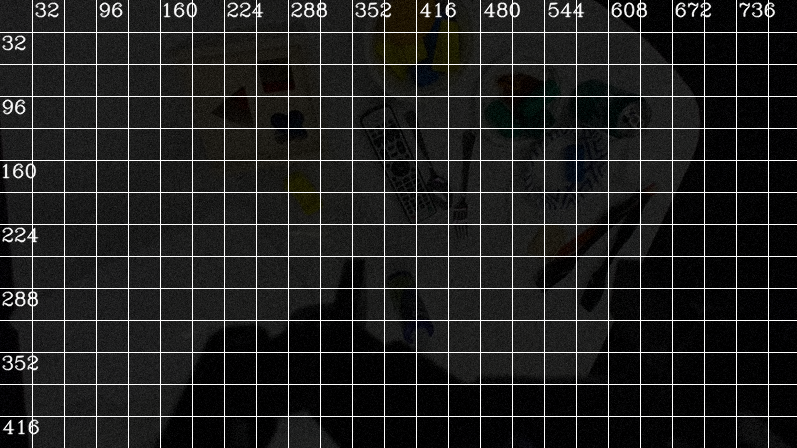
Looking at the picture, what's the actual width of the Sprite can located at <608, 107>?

0.065 meters.

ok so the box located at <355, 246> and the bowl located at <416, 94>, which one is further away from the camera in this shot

The box.

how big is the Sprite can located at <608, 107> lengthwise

0.125 meters.

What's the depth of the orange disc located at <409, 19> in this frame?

0.579 meters.

